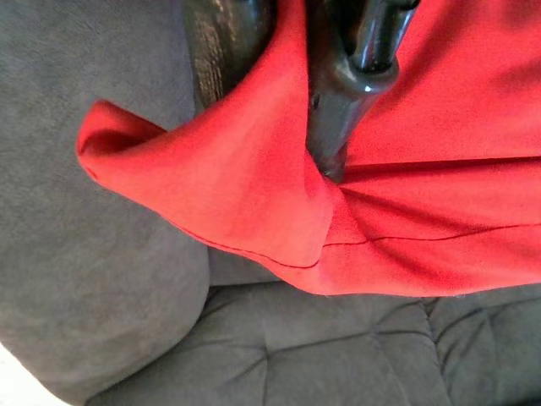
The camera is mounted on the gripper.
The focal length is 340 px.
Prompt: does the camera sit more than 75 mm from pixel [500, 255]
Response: yep

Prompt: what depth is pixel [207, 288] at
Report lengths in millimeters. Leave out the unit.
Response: 601

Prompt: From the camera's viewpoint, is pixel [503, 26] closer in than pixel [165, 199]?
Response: nope

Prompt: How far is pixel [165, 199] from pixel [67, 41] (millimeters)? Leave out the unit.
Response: 218

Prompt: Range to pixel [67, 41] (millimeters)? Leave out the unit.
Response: 215

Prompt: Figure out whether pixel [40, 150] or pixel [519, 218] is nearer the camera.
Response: pixel [519, 218]

